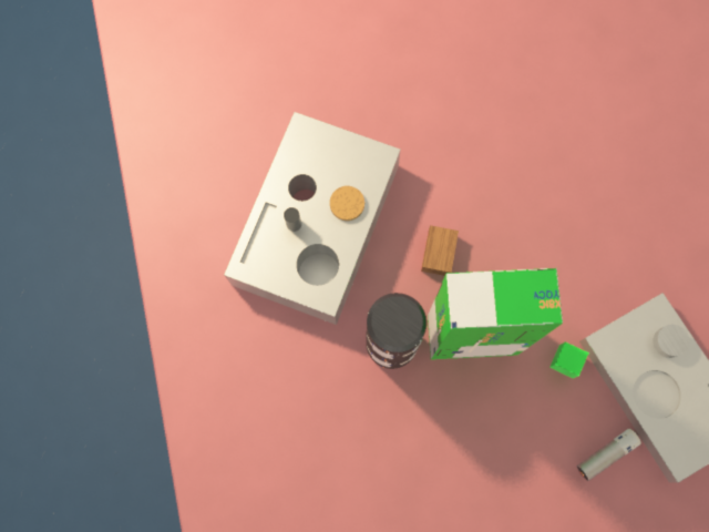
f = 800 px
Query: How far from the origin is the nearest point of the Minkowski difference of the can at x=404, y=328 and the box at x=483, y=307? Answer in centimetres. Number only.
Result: 1.3
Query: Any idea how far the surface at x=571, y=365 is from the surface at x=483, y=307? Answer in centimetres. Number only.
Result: 20.3
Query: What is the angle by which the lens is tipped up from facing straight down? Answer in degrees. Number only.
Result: 14
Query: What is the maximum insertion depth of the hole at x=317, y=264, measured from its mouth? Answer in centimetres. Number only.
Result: 3.9
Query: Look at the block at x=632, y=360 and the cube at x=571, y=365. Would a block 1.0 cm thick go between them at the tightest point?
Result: no
